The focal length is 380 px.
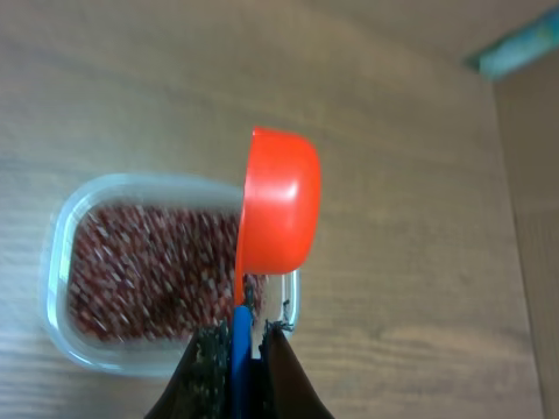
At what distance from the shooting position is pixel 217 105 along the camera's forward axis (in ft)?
1.147

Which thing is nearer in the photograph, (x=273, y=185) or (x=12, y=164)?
(x=273, y=185)

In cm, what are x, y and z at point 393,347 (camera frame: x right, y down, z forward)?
(11.2, 13.8, 38.6)

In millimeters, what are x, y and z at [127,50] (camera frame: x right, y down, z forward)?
(-132, -139, 319)

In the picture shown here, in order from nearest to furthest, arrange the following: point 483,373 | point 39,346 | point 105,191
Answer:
point 105,191
point 39,346
point 483,373

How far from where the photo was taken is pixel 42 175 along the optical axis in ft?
0.872

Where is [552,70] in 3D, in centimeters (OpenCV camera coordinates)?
(35.7, -18.3, 51.9)

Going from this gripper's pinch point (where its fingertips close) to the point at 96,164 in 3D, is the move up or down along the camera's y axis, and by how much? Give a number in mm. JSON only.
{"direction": "up", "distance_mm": 70}

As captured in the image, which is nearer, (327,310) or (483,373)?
(327,310)

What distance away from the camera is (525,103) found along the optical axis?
0.540 meters

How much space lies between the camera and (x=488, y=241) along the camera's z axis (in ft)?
1.627

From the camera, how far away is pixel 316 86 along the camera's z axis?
0.414 metres

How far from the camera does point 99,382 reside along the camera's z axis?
0.256 meters

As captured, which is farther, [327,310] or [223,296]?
[327,310]

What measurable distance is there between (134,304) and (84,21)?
0.791 feet

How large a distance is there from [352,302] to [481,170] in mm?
284

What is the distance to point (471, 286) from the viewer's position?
18.16 inches

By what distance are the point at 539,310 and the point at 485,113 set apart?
272 millimetres

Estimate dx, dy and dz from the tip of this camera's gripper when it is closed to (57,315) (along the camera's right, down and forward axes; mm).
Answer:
(-110, 22, 96)

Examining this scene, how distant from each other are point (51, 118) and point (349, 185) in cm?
28.3

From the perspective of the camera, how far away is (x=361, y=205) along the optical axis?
407mm

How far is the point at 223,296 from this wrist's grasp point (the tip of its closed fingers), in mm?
185

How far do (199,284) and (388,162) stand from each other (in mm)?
273

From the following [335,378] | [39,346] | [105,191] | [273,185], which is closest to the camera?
[273,185]

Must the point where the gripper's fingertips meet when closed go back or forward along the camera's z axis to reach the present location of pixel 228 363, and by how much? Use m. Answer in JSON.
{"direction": "back", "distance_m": 0.021}

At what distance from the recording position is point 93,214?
0.244 metres

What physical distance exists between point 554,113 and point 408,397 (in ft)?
1.324
